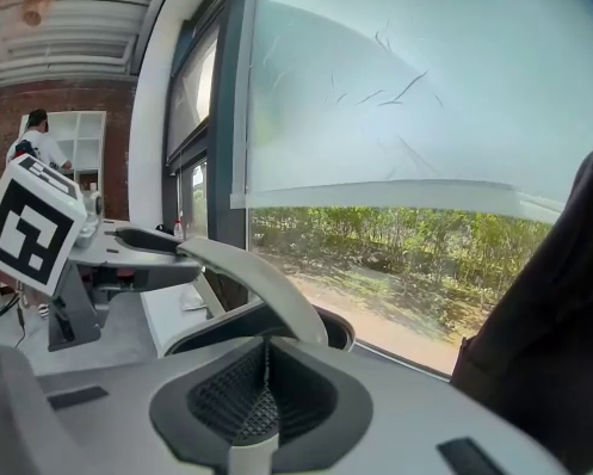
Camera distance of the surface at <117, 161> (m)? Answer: 1.432 m
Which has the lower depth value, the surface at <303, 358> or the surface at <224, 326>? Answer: the surface at <303, 358>
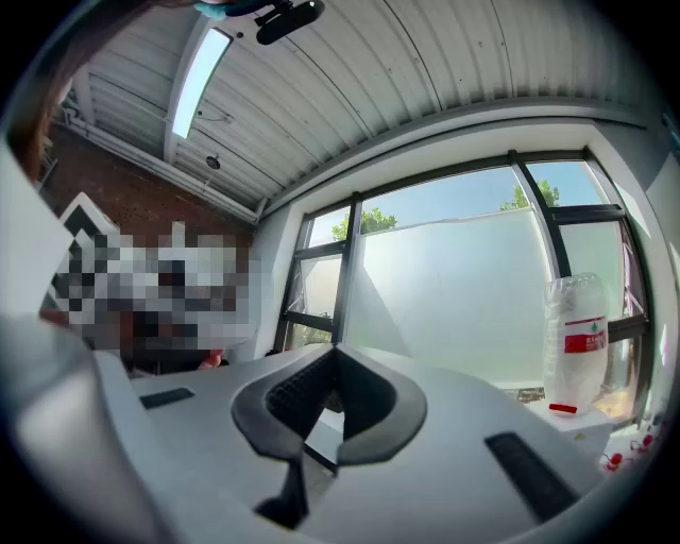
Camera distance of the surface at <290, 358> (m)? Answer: 0.082 m
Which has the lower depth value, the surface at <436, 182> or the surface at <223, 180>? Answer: the surface at <436, 182>
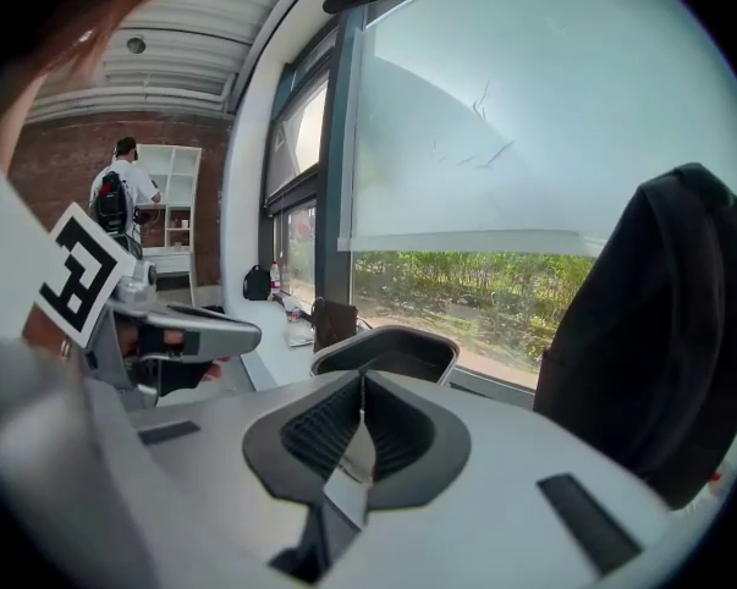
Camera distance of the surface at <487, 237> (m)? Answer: 0.364 m
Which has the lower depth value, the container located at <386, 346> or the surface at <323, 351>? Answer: the surface at <323, 351>
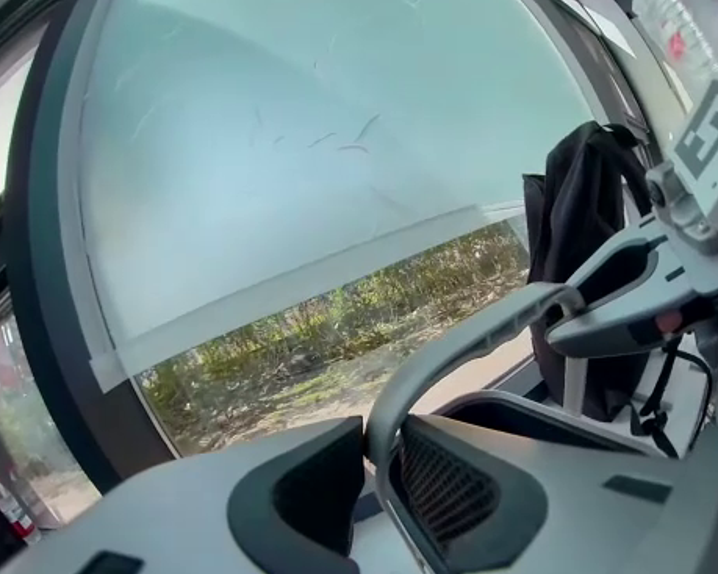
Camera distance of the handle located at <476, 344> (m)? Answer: 0.106 m
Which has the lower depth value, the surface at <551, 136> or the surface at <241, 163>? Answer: the surface at <241, 163>
